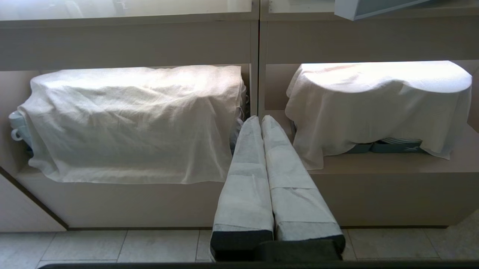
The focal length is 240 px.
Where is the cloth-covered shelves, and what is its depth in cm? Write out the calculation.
Pixel: (127, 119)
Edge pixels: (26, 124), (234, 124)
Apparent span = 234 − 26 = 208 px
Real span ≈ 69.4 cm
Distance = focal length × real span ÷ apparent span = 240 × 69.4 ÷ 208 = 80.1 cm
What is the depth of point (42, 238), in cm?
111.7
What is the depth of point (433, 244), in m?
1.050
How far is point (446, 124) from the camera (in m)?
0.730
